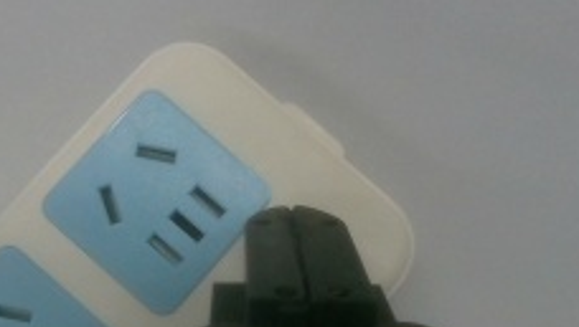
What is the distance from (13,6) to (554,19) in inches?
5.70

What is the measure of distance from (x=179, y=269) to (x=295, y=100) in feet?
0.20

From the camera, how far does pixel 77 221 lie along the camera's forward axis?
0.11 m

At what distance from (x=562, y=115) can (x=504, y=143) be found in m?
0.02

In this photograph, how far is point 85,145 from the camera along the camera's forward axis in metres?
0.11

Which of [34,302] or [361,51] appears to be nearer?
[34,302]

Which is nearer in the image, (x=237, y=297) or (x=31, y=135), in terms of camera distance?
(x=237, y=297)

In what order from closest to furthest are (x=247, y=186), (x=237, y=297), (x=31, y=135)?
(x=237, y=297)
(x=247, y=186)
(x=31, y=135)

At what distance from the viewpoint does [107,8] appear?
0.15m

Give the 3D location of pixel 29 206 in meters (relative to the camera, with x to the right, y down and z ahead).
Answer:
(-0.052, 0.009, 0.105)

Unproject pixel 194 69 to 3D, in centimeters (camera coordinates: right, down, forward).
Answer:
(-2.0, -1.9, 11.5)

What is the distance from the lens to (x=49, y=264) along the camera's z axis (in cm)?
10.4

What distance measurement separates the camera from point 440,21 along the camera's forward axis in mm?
157

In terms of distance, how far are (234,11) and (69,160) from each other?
6.4cm

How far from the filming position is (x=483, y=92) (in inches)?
6.08

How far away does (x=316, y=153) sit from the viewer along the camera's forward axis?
0.12m

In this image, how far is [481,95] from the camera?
15.4cm
